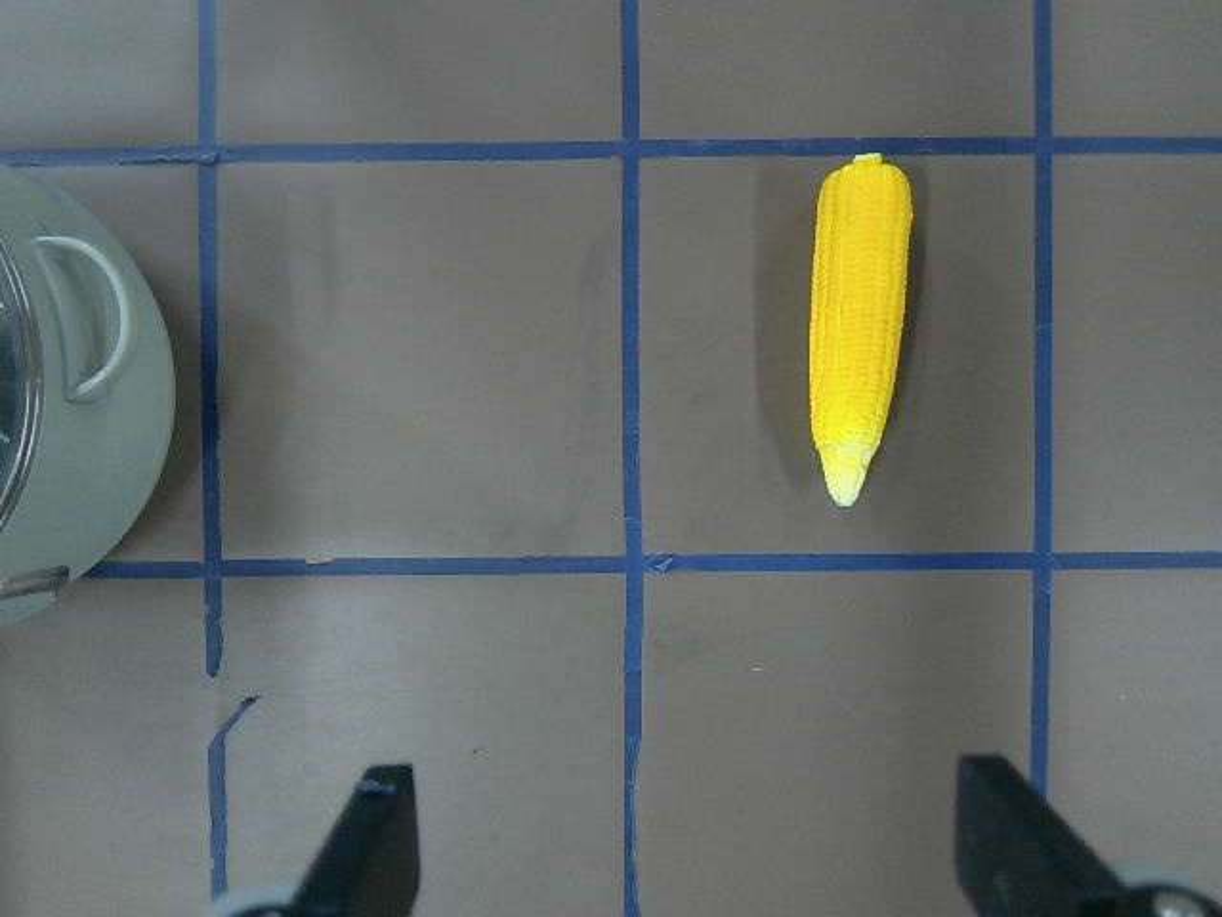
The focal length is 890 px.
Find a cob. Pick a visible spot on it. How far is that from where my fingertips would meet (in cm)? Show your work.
Where the fingertips would meet: pixel (681, 780), depth: about 16.0 cm
Cob: pixel (863, 214), depth: about 46.1 cm
Forward = object depth - fingertip depth = 46.1 - 16.0 = 30.1 cm
Right of the fingertips: about 11.8 cm
Down from the fingertips: about -18.6 cm
Total distance = sqrt(forward^2 + right^2 + down^2) = sqrt(30.1^2 + 11.8^2 + (-18.6)^2) = 37.3 cm
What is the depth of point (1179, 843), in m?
0.524
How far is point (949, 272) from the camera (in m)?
0.509
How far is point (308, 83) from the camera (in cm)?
50.4
